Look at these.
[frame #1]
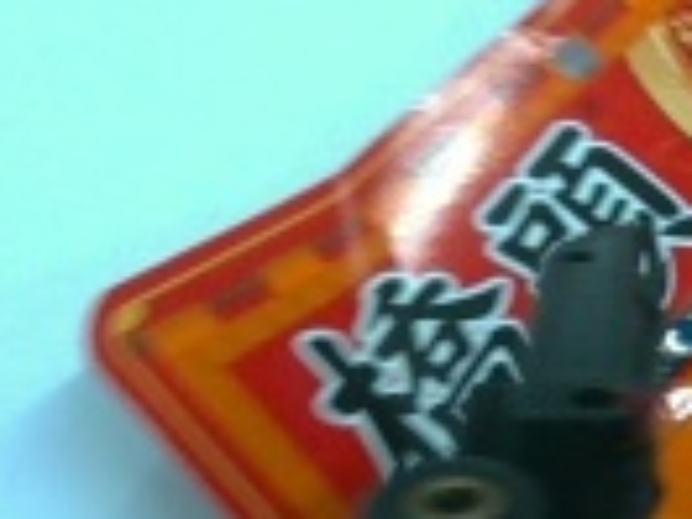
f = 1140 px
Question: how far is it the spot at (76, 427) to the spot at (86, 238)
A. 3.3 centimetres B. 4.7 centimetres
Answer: A. 3.3 centimetres

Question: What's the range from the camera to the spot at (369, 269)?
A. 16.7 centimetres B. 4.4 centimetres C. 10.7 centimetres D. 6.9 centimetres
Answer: A. 16.7 centimetres

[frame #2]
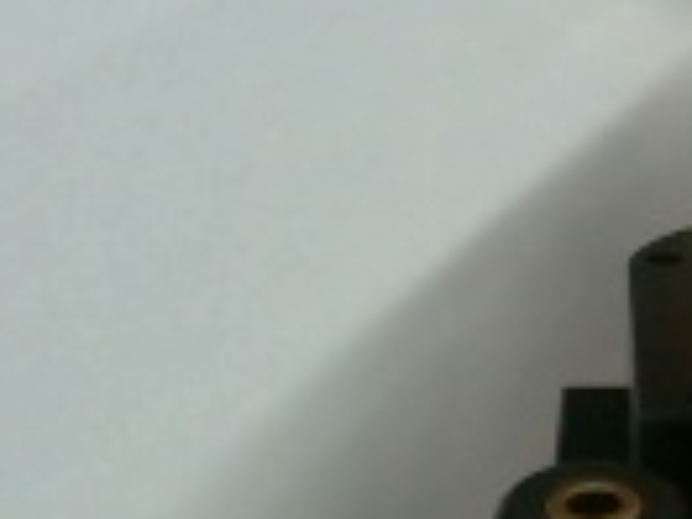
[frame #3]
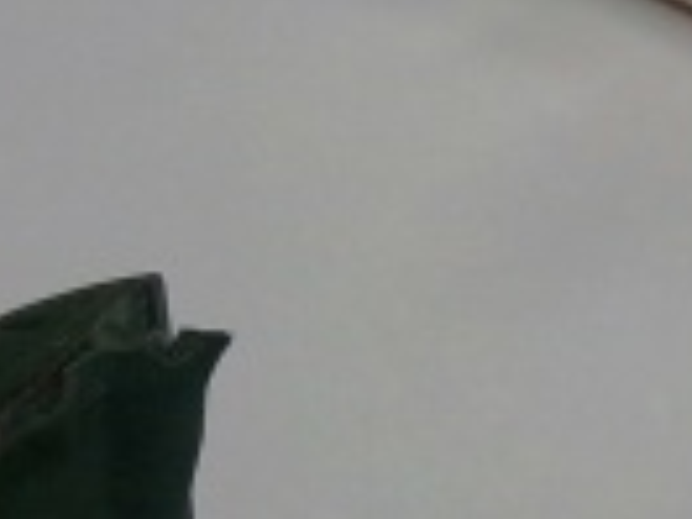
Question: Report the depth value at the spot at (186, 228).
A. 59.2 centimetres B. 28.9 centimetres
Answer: B. 28.9 centimetres

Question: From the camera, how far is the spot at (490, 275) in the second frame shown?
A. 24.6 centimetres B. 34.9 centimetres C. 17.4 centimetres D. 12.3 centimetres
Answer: A. 24.6 centimetres

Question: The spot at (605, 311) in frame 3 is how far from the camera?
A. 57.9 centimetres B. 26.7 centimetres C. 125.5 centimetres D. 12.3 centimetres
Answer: B. 26.7 centimetres

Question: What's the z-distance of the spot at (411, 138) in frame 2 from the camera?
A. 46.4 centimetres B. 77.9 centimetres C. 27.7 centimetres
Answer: C. 27.7 centimetres

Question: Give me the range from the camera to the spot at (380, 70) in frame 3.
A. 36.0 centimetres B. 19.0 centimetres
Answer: A. 36.0 centimetres

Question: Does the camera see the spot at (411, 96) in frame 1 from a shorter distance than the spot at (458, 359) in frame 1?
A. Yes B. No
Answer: B. No

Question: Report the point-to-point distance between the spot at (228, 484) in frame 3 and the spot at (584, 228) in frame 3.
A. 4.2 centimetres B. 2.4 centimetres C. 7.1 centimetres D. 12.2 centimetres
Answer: D. 12.2 centimetres

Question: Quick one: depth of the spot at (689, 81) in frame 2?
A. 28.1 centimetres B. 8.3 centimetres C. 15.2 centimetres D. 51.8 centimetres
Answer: A. 28.1 centimetres

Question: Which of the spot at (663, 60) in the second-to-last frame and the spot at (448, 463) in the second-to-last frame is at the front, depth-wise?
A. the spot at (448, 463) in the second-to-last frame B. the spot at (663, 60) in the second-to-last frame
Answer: A. the spot at (448, 463) in the second-to-last frame

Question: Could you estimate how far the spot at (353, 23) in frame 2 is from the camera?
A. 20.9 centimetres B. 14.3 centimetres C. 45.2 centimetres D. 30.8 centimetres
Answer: D. 30.8 centimetres

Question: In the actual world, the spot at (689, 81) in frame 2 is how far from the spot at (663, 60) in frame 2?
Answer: 1.0 centimetres

